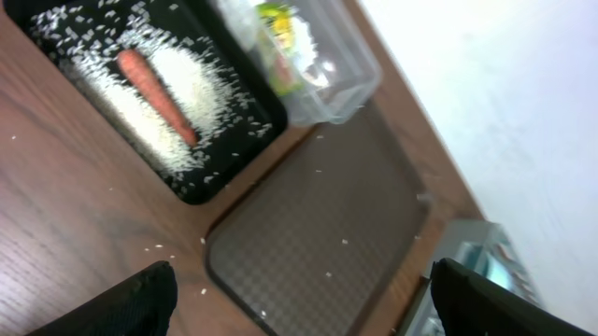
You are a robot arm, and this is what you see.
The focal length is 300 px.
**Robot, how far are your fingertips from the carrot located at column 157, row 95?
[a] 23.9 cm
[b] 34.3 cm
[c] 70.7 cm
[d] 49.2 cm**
b

